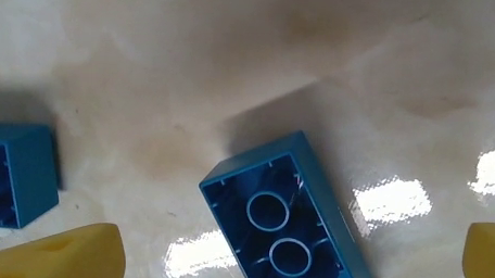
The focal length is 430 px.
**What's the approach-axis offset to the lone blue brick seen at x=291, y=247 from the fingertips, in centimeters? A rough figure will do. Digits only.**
3

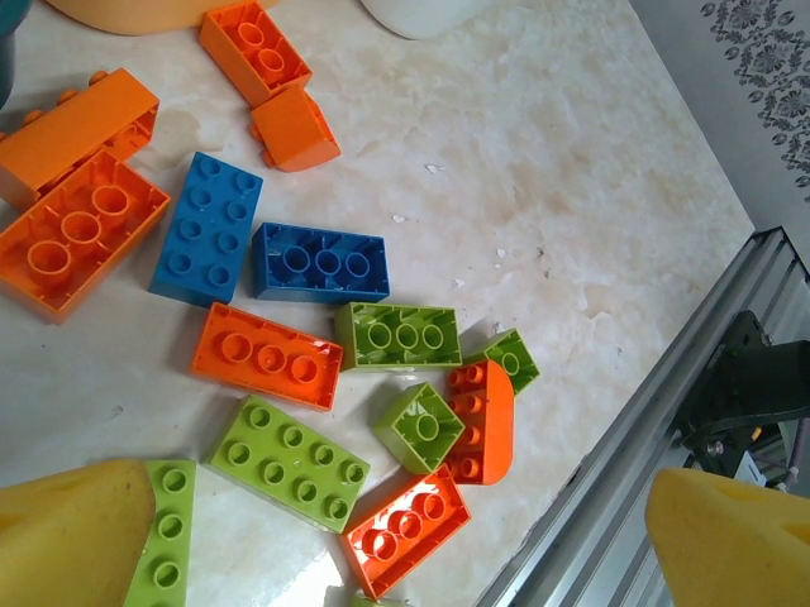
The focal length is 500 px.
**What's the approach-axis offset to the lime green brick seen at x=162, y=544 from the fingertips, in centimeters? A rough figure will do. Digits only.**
5

